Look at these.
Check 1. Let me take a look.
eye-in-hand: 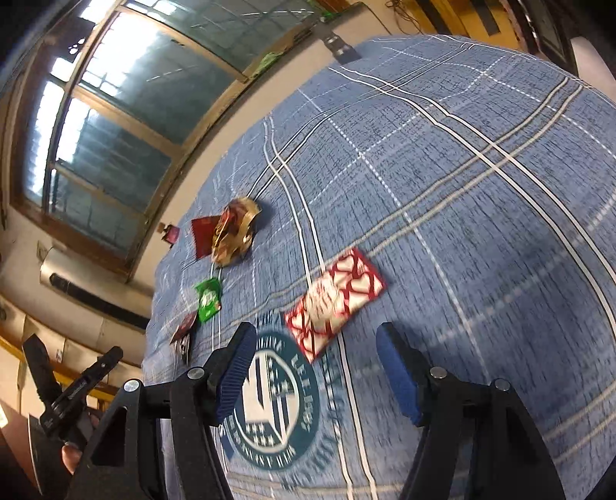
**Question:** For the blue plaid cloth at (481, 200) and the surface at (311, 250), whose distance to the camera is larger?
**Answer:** surface at (311, 250)

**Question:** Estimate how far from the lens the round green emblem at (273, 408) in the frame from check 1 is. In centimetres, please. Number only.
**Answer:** 15.3

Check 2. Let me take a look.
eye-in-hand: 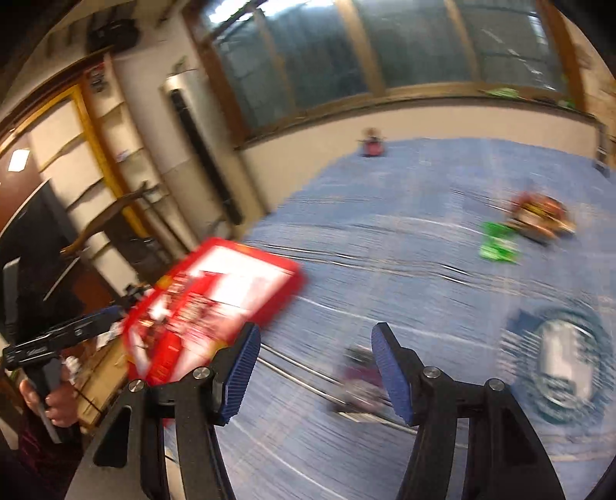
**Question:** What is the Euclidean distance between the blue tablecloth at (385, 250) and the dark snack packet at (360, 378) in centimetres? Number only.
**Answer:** 17.0

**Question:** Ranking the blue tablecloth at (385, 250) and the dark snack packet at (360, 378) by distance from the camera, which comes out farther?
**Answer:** blue tablecloth

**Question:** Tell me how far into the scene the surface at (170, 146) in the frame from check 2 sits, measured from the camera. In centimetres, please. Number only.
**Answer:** 160.8

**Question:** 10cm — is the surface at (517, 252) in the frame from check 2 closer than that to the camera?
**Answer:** No.

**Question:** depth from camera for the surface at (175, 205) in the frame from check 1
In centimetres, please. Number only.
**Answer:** 139.8

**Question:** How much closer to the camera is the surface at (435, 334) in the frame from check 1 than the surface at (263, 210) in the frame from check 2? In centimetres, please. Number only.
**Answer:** 226.0

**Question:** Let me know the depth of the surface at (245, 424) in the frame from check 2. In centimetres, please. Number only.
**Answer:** 17.3

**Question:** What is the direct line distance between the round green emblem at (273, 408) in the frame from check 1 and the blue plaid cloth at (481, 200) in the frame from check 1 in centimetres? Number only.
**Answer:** 19.9

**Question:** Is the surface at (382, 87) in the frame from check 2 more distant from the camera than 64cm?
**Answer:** Yes.

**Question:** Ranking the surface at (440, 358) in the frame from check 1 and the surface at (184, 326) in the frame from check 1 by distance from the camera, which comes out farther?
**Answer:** surface at (184, 326) in the frame from check 1

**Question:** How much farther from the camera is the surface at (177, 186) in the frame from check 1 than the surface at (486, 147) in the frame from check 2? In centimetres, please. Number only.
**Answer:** 93.1

